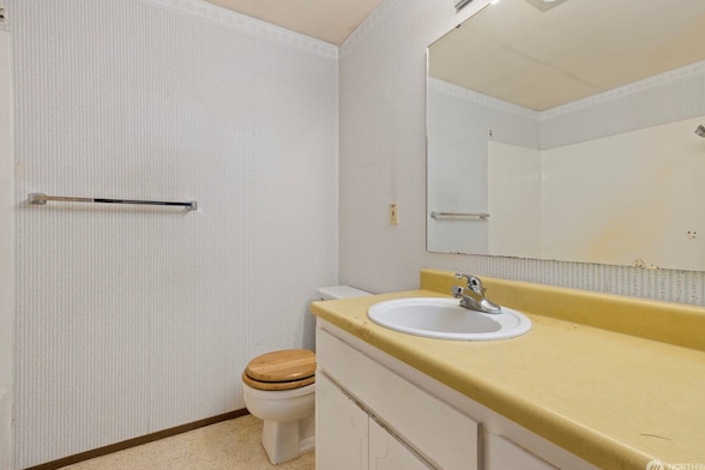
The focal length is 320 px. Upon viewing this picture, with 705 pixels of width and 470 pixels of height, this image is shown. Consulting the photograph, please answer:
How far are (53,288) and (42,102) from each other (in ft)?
2.52

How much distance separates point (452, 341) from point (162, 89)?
1692 mm

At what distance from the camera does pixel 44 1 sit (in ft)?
4.36

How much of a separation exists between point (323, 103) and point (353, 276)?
3.51ft

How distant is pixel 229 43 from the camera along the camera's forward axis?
5.61 ft

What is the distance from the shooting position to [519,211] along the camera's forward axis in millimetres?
1070

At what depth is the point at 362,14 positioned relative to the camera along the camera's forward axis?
5.67 feet

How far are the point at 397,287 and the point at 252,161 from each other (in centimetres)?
103

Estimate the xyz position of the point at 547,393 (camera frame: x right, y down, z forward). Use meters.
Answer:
(0.29, 0.24, 0.49)

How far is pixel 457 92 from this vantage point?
128 centimetres

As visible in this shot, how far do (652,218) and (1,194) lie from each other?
2.15 meters

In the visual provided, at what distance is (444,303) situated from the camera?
1.07m

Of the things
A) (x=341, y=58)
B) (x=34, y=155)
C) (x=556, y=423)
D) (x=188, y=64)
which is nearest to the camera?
(x=556, y=423)

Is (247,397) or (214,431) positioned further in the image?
(214,431)

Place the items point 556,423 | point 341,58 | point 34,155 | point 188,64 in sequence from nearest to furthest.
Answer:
point 556,423
point 34,155
point 188,64
point 341,58

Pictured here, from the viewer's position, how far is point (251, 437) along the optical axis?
1586mm

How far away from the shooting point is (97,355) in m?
1.43

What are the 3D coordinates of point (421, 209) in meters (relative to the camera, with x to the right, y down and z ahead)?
(0.30, -0.11, 1.42)

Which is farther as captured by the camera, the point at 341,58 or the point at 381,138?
the point at 341,58

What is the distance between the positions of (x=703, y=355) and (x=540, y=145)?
2.11 ft

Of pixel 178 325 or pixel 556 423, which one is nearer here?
pixel 556 423

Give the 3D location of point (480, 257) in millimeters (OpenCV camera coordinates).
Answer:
(465, 81, 1180)

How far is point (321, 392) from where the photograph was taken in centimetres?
105
